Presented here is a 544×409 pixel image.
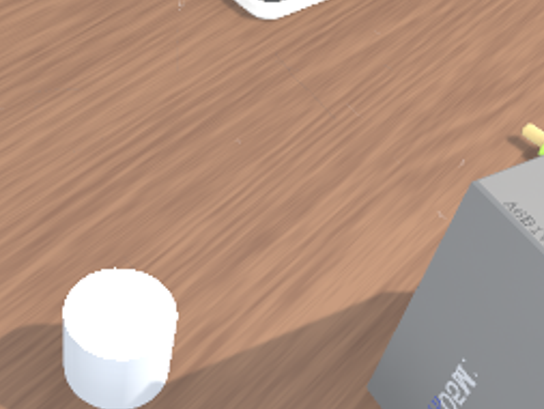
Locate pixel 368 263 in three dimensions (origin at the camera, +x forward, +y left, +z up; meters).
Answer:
(0.297, -0.033, -0.020)

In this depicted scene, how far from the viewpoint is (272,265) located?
11.35 inches

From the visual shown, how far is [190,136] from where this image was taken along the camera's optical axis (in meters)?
0.325

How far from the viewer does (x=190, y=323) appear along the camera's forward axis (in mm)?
266

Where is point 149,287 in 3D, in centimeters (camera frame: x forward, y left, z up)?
(23.9, 3.5, -2.3)

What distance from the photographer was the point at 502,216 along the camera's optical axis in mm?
194

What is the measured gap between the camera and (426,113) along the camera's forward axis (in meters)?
0.360

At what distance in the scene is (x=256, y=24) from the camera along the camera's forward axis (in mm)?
382

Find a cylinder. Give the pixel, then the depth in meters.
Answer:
(119, 339), 0.225 meters

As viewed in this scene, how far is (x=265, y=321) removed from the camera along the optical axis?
0.272 metres

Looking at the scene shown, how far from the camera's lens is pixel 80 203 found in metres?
0.292
